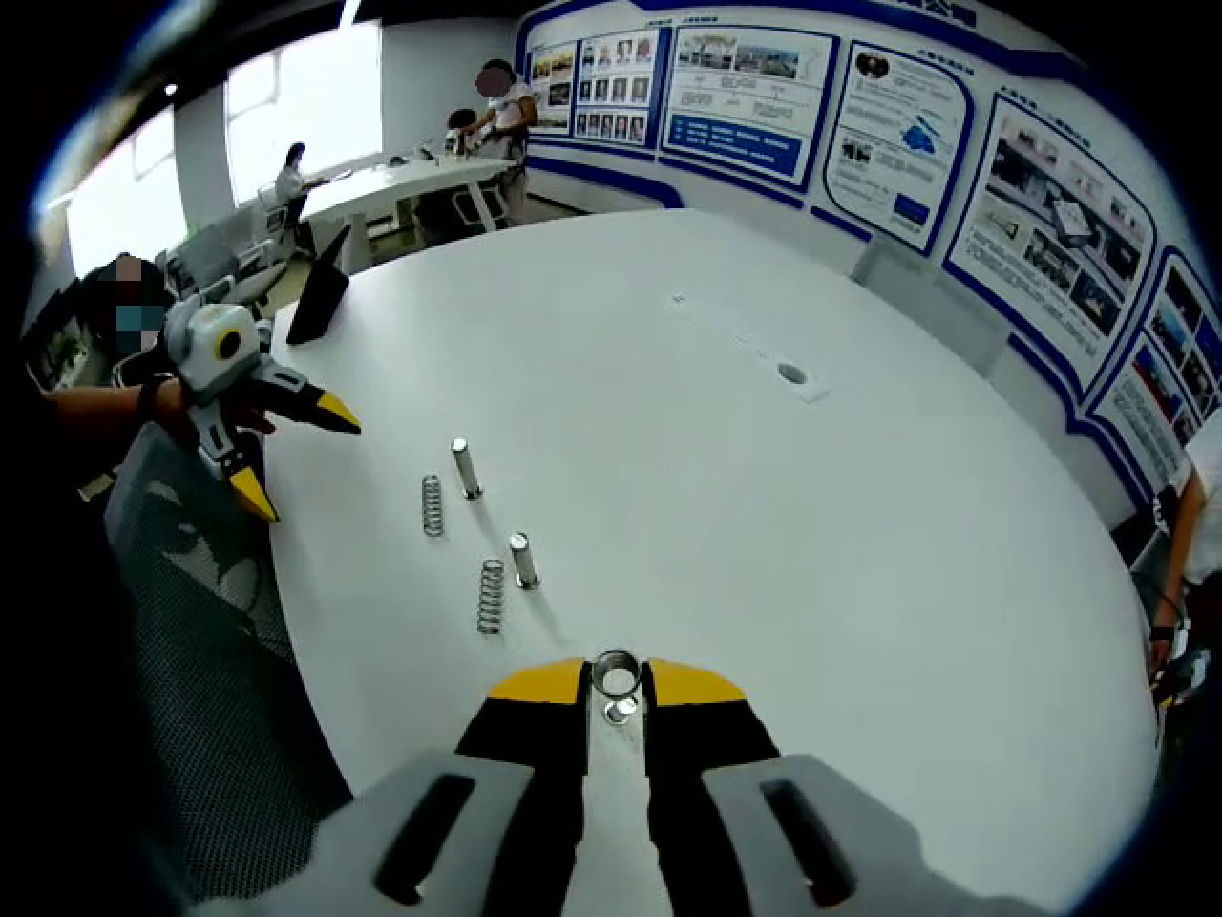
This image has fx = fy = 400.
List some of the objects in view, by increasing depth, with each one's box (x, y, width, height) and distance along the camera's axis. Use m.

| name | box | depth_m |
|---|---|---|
| metal spring | [475, 560, 29, 74] | 0.267 |
| metal spring | [422, 474, 23, 63] | 0.301 |
| white table | [267, 212, 888, 701] | 0.379 |
| black tablet | [286, 225, 65, 119] | 0.500 |
| white table | [300, 157, 212, 118] | 1.277 |

